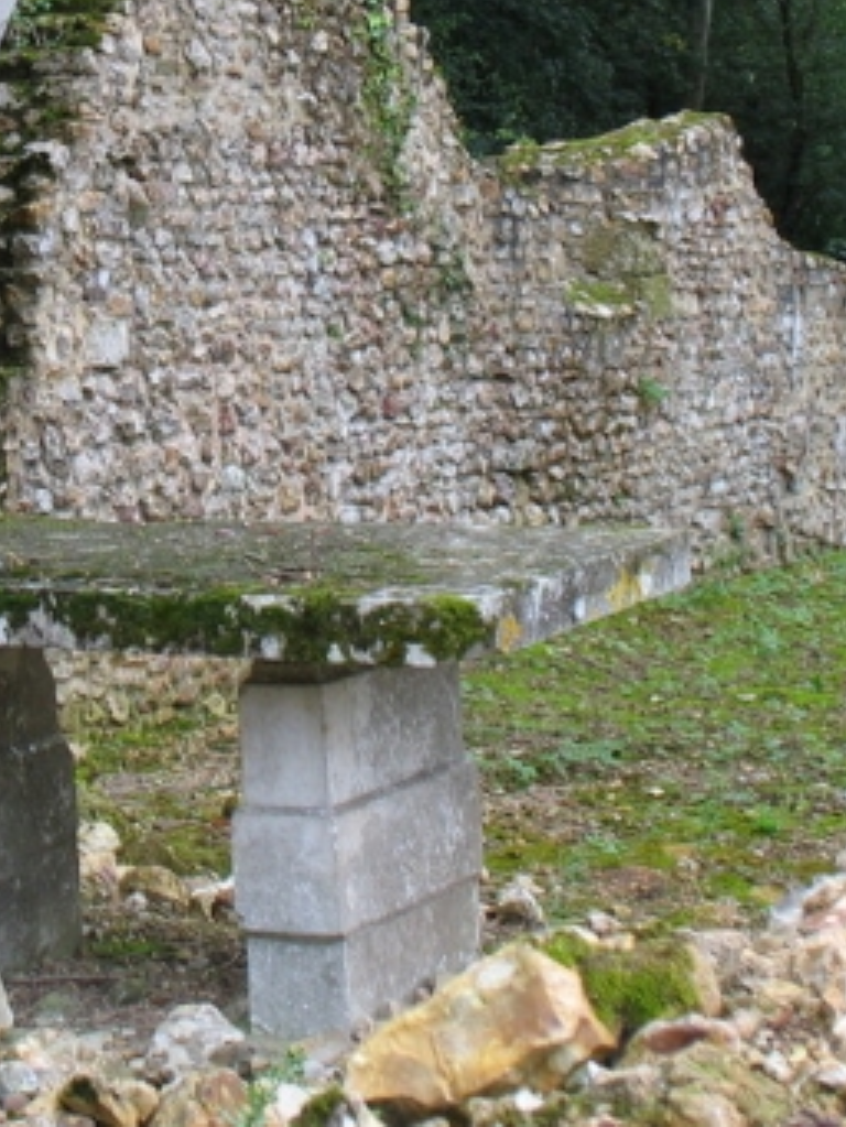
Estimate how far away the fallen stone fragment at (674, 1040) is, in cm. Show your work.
Opposite edges: (623, 1049), (739, 1033)
Real size ≈ 15.4 cm
Apparent size = sqrt((739 - 623)^2 + (1049 - 1033)^2) = 117 px
Focal length ≈ 2480 px
Distance from the camera = focal length * real size / apparent size = 2480 * 15.4 / 117 = 326.4 cm
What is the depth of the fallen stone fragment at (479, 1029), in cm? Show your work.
Opposite edges: (353, 1101), (578, 973)
Real size ≈ 35.3 cm
Apparent size = sqrt((578 - 353)^2 + (1101 - 973)^2) = 259 px
Distance from the camera = focal length * real size / apparent size = 2480 * 35.3 / 259 = 338.0 cm
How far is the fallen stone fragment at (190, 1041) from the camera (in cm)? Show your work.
Opposite edges: (147, 1045), (248, 1045)
Real size ≈ 17.5 cm
Apparent size = 248 - 147 = 101 px
Distance from the camera = focal length * real size / apparent size = 2480 * 17.5 / 101 = 429.7 cm
